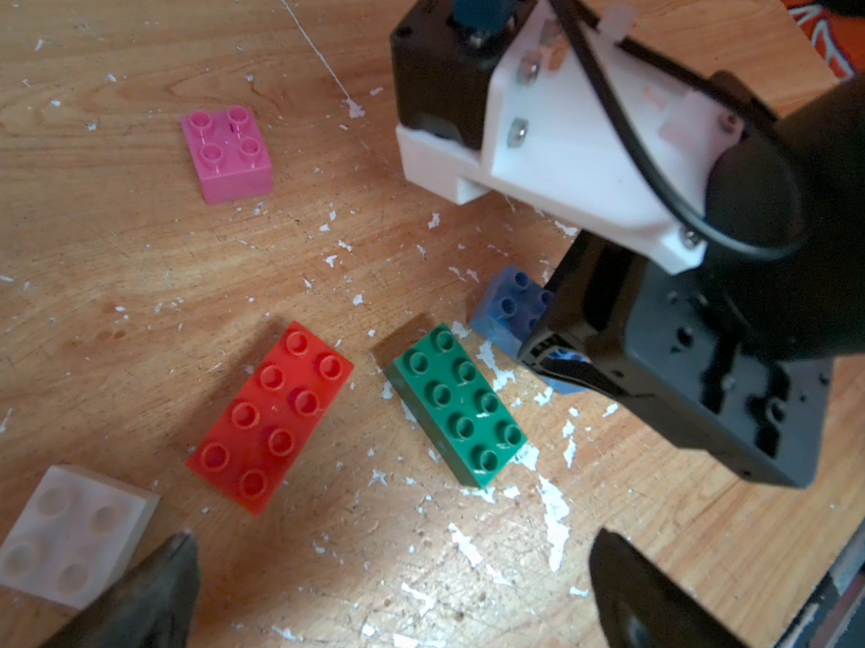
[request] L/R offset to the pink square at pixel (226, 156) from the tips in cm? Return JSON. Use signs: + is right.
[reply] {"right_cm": -7.3}
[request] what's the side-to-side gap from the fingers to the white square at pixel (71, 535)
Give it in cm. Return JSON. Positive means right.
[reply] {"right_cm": -10.0}
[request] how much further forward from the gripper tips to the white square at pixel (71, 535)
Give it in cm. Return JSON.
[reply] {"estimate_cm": 2.1}
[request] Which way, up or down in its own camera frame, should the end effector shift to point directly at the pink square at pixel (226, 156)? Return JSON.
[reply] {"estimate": "up"}
